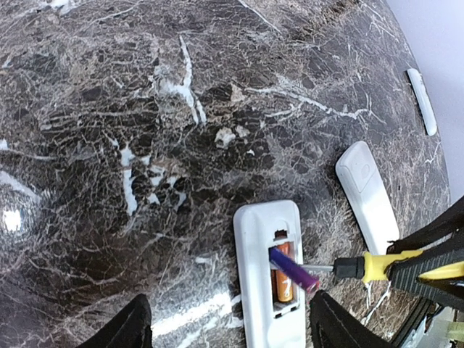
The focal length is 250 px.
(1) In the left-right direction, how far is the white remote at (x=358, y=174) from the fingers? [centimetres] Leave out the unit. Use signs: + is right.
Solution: 11.9
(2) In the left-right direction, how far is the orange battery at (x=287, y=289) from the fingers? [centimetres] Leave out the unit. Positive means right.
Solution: 3.9
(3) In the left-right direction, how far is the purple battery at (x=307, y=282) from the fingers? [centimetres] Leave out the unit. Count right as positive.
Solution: 4.2
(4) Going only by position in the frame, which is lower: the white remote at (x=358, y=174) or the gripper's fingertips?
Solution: the gripper's fingertips
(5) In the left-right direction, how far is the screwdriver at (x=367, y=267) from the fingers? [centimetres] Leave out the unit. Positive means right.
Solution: 8.1
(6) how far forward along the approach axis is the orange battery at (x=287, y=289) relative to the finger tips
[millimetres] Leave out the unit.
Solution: 46
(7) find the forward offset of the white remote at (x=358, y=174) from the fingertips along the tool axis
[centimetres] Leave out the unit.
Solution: 12.9
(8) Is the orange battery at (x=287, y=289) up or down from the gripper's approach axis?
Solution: down
